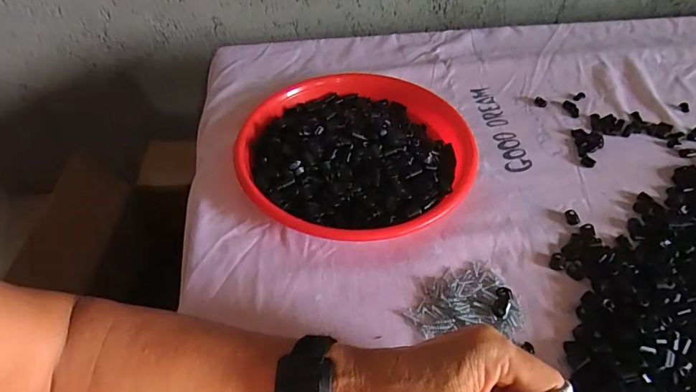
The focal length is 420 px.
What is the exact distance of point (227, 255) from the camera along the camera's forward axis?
1.303 feet

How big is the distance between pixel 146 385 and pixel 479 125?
437 millimetres

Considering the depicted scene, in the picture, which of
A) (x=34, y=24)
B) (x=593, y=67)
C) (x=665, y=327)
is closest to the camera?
(x=665, y=327)

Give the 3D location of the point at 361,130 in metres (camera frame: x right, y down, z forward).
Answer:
(0.014, -0.070, 0.453)

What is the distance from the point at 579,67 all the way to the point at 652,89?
95 mm

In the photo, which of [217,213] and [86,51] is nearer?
[217,213]

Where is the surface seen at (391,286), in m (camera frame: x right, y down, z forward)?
(0.039, 0.081, 0.376)

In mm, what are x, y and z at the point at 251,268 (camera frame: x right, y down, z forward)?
(-89, 66, 389)

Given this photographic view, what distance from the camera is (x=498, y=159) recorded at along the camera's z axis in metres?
0.481

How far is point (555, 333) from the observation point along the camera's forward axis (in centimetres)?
34.8

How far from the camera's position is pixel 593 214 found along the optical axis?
0.430 metres

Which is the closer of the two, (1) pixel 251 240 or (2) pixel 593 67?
(1) pixel 251 240

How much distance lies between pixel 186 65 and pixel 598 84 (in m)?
0.723

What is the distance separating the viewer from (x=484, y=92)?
0.561 metres

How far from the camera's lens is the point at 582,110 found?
53.3 centimetres

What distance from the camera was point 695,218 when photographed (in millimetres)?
414

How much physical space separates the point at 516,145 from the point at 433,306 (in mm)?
239

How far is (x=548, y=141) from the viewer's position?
1.643 ft

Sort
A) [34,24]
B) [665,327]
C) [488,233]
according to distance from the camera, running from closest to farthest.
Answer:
[665,327], [488,233], [34,24]

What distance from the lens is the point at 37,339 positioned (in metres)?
0.259

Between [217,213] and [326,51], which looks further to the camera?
[326,51]

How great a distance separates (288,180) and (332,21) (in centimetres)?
52.1

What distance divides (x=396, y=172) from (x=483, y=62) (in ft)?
0.932
